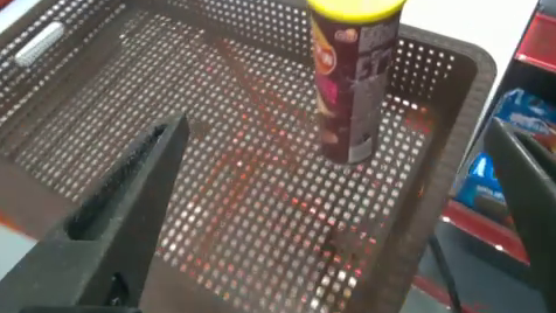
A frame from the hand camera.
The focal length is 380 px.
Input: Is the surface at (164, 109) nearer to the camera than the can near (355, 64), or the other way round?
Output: the can near (355, 64)
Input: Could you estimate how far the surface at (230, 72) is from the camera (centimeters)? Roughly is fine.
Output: 50 cm
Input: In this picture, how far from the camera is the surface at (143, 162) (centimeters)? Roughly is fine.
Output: 10 cm
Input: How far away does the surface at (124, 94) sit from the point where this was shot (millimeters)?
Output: 511 mm
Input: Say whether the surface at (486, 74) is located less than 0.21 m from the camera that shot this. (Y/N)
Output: N
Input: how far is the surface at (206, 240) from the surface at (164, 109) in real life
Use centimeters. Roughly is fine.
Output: 18 cm
